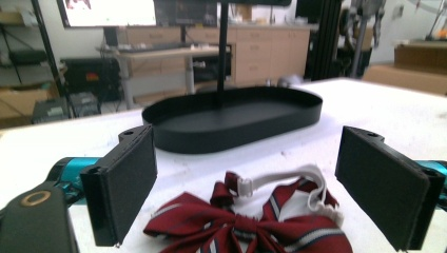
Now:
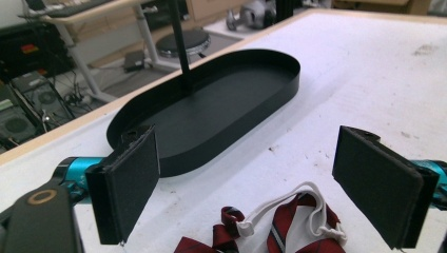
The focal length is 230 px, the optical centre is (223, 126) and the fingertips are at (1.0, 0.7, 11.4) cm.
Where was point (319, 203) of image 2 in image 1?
[320, 185]
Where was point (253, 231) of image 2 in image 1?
[252, 193]
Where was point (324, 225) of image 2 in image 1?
[322, 202]
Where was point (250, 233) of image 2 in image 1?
[249, 193]
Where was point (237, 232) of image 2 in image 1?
[237, 191]
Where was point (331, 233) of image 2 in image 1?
[328, 210]
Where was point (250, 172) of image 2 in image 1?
[259, 164]
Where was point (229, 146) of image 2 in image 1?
[244, 144]
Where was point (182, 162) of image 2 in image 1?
[197, 144]
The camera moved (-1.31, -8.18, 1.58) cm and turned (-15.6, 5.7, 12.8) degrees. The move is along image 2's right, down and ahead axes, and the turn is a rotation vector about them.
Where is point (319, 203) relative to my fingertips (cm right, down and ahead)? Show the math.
In image 1: (320, 185)
Lens distortion: small
Without the rotation = (320, 185) rotated by (15.6, -5.7, -12.8) degrees = (296, 102)
Disparity in y = 102 − 203 = -101 px
Pixels from centre = 102 − 126 = -24 px
Depth = (focal length × move down − pixels from centre × move ahead) ÷ disparity = (230 × (-8.18) − (-24) × 1.58) ÷ (-101) = (-1881.4 − (-37.92)) ÷ (-101) = -1843.48 ÷ (-101) = 18.3 cm
Right of the camera = (x − centre x) × depth ÷ focal length = (319 − 223) × 18.3 ÷ 230 = 7.6 cm
Down from the camera = (y − centre y) × depth ÷ focal length = (203 − 126) × 18.3 ÷ 230 = 6.1 cm
From the fingertips = (right, down, depth) − fingertips = (7.6, 6.1, 18.3) − (1.0, 0.7, 11.4) = (6.6, 5.4, 6.9) cm
Between the fingers? no
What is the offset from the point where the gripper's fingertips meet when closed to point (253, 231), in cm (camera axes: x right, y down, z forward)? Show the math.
In image 1: (252, 193)
Lens distortion: small
Without the rotation = (252, 193) rotated by (15.6, -5.7, -12.8) degrees = (235, 124)
Disparity in y = 124 − 231 = -107 px
Pixels from centre = 124 − 126 = -2 px
Depth = (focal length × move down − pixels from centre × move ahead) ÷ disparity = (230 × (-8.18) − (-2) × 1.58) ÷ (-107) = (-1881.4 − (-3.16)) ÷ (-107) = -1878.24 ÷ (-107) = 17.6 cm
Right of the camera = (x − centre x) × depth ÷ focal length = (253 − 223) × 17.6 ÷ 230 = 2.3 cm
Down from the camera = (y − centre y) × depth ÷ focal length = (231 − 126) × 17.6 ÷ 230 = 8.0 cm
From the fingertips = (right, down, depth) − fingertips = (2.3, 8.0, 17.6) − (1.0, 0.7, 11.4) = (1.3, 7.3, 6.2) cm
Between the fingers? no
